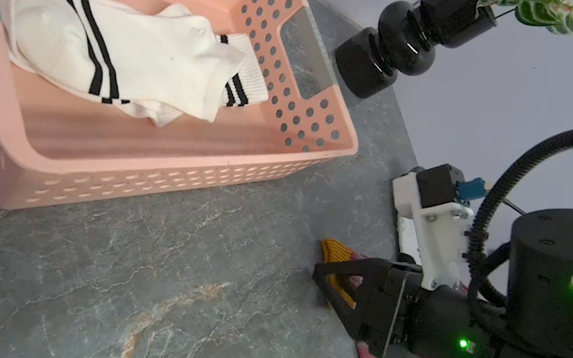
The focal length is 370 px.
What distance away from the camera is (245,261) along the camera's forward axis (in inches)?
12.58

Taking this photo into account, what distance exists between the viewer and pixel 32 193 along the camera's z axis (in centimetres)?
16.7

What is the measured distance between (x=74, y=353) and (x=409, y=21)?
1.819 feet

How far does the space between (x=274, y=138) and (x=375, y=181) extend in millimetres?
226

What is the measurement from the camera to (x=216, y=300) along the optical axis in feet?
0.92

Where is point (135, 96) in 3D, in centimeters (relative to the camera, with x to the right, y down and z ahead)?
(-10.6, -5.5, 24.6)

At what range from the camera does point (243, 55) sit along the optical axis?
0.33 meters

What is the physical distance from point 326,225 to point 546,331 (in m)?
0.23

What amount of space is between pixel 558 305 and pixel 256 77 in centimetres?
28.3

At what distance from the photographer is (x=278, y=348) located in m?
0.32

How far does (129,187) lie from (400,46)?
460 millimetres

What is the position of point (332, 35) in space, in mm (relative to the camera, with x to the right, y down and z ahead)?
(66, -215, 641)

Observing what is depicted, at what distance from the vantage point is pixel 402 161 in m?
0.69

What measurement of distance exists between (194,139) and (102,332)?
165 mm

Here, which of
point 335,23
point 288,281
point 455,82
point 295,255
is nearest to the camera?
point 288,281

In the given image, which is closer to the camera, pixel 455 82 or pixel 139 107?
pixel 139 107

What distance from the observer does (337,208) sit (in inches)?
18.48

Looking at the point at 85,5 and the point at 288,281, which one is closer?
the point at 85,5

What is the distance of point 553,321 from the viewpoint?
219mm

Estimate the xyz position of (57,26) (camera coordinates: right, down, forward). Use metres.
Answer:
(-0.140, -0.088, 0.205)

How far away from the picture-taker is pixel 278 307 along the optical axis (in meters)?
0.33

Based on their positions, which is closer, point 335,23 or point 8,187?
point 8,187

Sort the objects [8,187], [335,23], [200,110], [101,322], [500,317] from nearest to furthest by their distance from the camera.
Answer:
[8,187]
[101,322]
[500,317]
[200,110]
[335,23]
